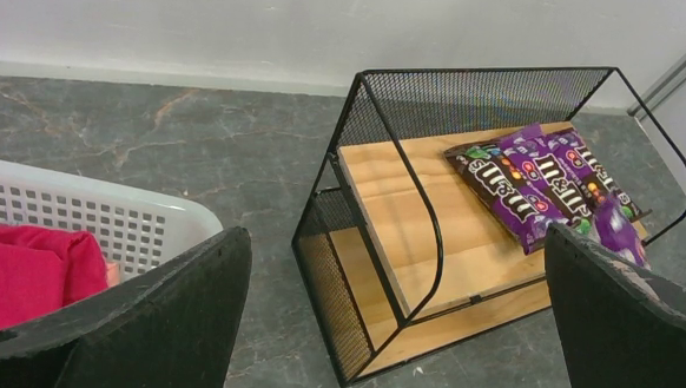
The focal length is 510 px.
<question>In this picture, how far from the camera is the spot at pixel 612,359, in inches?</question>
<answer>3.9 inches</answer>
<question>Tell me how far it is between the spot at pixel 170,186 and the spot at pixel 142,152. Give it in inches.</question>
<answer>2.0 inches</answer>
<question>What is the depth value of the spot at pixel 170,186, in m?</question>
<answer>0.552 metres</answer>
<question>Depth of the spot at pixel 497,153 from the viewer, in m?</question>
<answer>0.452 metres</answer>
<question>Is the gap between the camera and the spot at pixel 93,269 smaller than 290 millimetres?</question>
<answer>No</answer>
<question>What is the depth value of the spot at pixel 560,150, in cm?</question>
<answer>48.1 centimetres</answer>
